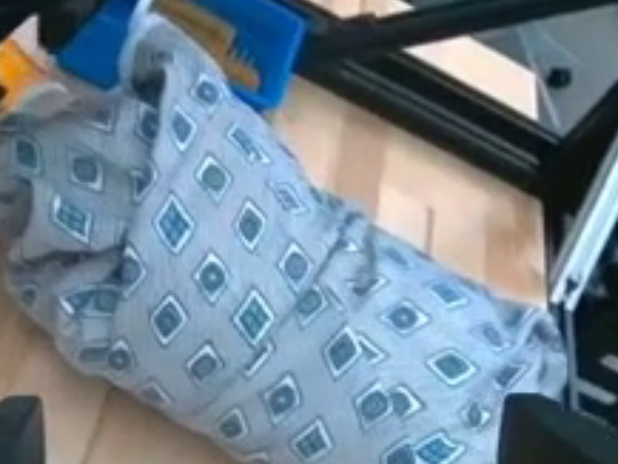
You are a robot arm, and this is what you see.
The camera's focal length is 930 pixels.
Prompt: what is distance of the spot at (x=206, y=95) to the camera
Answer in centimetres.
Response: 42.7 cm

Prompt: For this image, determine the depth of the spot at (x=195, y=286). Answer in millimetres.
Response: 405 mm

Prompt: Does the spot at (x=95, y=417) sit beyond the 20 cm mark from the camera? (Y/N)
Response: Y

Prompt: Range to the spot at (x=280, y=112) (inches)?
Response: 27.0 in

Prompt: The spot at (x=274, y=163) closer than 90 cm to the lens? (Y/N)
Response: Y

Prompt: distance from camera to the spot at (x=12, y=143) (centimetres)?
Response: 41.1 cm

